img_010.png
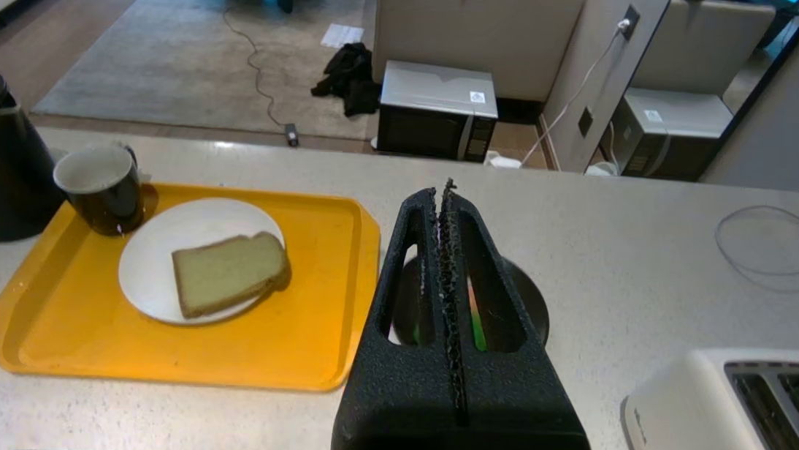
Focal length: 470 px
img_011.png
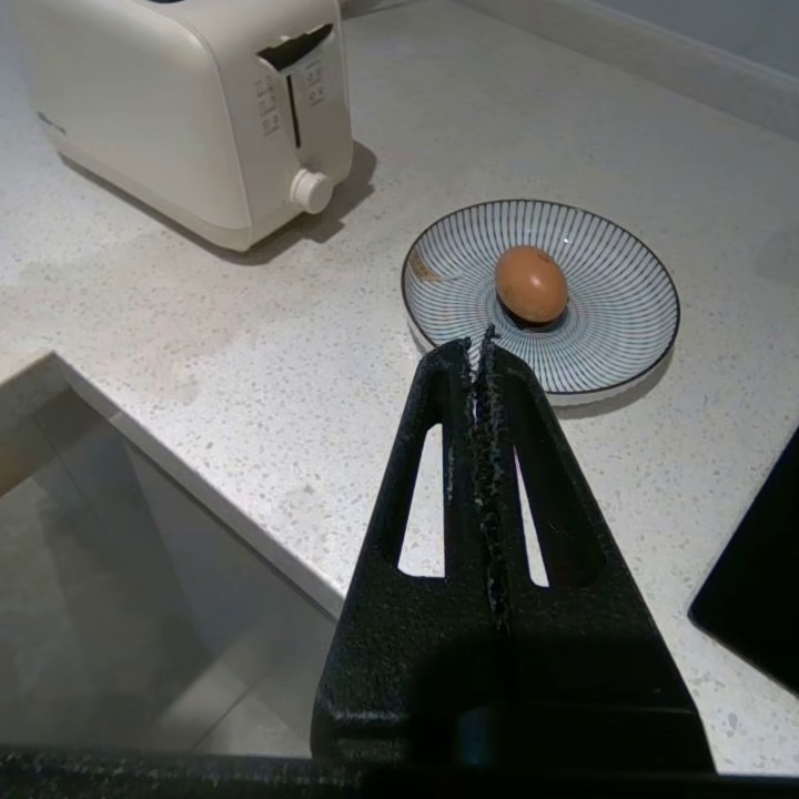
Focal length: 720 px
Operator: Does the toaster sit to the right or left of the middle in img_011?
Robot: Left
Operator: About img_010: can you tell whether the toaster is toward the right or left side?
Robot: Right
